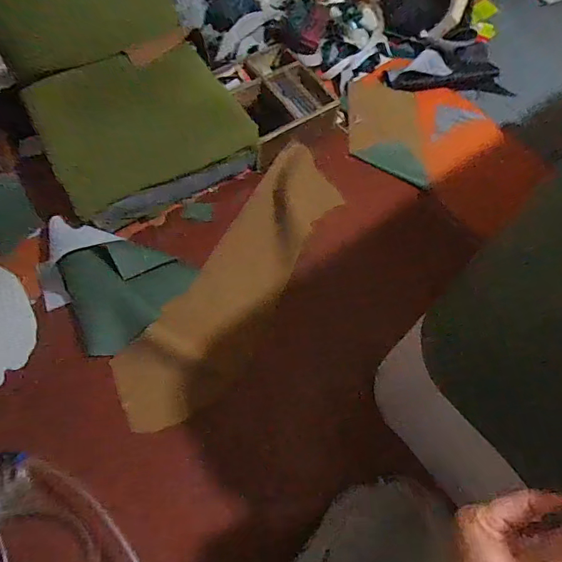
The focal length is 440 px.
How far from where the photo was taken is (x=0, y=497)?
61.1cm

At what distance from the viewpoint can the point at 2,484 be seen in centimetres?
61.0

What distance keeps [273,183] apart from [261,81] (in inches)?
9.04

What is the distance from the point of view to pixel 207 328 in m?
0.76

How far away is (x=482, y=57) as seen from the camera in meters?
1.06

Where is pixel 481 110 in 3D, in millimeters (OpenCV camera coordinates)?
(477, -405, 1043)

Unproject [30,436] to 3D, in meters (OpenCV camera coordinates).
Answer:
(-0.421, 0.261, 0.737)

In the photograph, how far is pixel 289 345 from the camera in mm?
778

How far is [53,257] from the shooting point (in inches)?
29.38

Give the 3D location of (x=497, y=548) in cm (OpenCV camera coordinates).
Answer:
(15.1, 18.7, 30.7)

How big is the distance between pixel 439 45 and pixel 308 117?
1.353 ft

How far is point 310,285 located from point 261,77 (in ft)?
1.50

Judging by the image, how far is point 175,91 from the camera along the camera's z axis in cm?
82.2

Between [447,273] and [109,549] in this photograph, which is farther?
[447,273]

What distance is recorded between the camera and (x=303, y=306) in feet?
2.62

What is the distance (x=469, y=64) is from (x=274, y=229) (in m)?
0.65

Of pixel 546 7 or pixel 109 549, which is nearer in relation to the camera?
pixel 109 549

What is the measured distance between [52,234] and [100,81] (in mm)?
280

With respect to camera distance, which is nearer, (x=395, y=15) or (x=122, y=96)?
(x=122, y=96)

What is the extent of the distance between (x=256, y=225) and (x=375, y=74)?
492 mm

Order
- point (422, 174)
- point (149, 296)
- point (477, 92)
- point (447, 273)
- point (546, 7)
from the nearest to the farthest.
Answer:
point (149, 296)
point (447, 273)
point (422, 174)
point (477, 92)
point (546, 7)

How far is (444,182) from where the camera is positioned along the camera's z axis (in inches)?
37.02

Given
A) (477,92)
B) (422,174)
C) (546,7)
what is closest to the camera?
(422,174)
